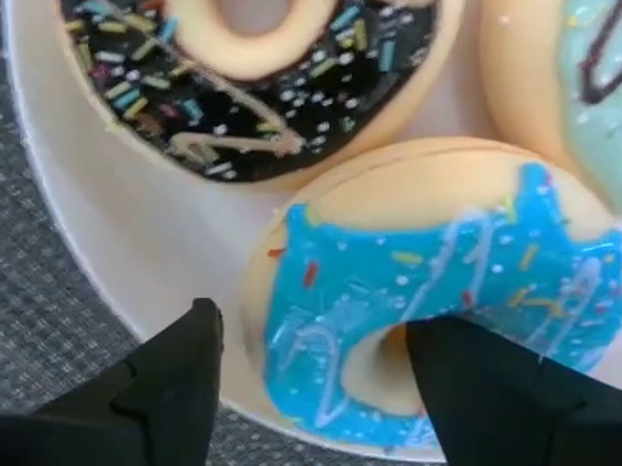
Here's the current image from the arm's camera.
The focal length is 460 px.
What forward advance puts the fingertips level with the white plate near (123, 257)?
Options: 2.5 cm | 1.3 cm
1.3 cm
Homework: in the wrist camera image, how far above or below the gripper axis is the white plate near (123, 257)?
Up by 1.0 cm
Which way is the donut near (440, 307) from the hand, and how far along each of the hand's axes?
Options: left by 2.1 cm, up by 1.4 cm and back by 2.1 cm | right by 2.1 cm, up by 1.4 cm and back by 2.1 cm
right by 2.1 cm, up by 1.4 cm and back by 2.1 cm
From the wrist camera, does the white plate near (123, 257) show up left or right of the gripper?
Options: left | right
left
